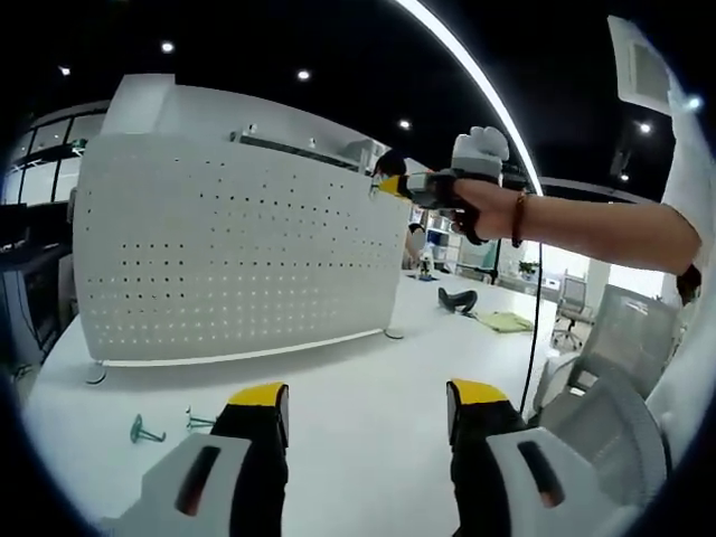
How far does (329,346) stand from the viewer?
1.639 ft

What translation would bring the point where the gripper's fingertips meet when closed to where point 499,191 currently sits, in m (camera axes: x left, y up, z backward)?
(-0.154, 0.142, -0.097)

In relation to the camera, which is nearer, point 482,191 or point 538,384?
point 482,191

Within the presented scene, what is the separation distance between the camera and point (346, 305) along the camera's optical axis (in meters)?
0.523

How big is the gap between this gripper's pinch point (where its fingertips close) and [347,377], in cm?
30.0

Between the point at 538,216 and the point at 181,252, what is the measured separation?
1.531ft

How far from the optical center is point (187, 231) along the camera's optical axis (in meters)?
0.279

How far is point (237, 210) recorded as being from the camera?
327mm

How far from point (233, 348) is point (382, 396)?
0.900 ft

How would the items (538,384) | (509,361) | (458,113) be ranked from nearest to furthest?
(538,384)
(509,361)
(458,113)

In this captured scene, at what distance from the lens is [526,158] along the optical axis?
2.679 metres

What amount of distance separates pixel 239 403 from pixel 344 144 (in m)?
3.632

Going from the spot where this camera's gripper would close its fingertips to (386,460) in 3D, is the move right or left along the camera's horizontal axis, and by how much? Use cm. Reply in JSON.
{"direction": "right", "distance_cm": 3.0}

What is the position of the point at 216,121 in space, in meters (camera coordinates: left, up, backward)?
(1.683, 1.744, -1.889)

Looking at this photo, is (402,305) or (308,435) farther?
(402,305)

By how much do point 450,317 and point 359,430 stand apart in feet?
2.101

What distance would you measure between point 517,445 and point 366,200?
0.492 m

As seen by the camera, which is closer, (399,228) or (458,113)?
(399,228)

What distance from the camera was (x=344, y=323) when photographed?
0.530 meters

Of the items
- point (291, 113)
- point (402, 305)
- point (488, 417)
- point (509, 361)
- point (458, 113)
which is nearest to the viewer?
point (488, 417)

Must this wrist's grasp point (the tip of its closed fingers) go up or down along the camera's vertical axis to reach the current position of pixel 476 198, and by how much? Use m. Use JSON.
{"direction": "up", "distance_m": 0.139}

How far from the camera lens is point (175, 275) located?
0.279 m

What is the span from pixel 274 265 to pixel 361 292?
0.223 m

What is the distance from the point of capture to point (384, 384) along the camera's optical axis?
38.6 centimetres

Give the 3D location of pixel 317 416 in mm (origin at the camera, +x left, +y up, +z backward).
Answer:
(65, -198, -282)

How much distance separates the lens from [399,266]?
2.019ft

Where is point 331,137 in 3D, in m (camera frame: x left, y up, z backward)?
(0.460, 1.960, -2.964)
